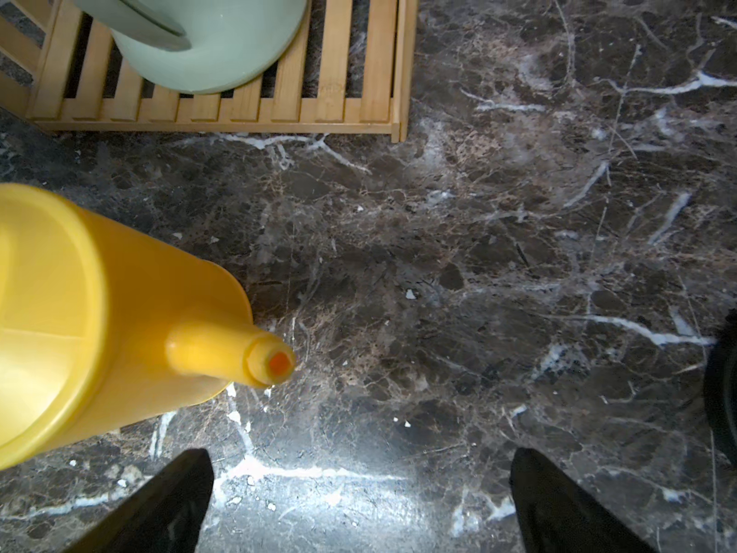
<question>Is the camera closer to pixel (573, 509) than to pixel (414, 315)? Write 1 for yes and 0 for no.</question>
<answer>1</answer>
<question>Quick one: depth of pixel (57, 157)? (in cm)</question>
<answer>24.6</answer>
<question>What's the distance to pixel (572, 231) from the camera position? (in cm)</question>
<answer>21.6</answer>
